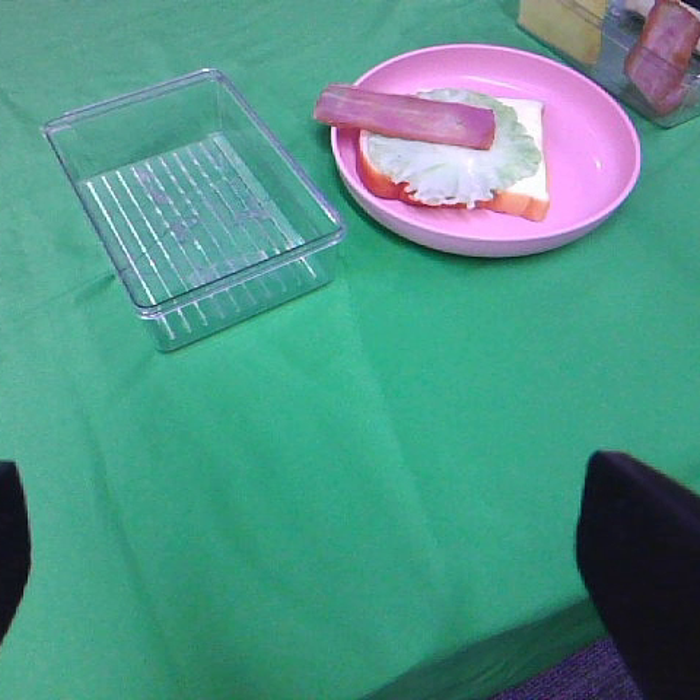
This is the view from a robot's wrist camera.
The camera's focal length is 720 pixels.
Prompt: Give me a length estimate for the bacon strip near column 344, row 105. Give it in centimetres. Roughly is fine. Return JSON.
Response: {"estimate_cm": 13}

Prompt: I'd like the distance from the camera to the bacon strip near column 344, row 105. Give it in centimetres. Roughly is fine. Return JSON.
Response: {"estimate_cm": 51}

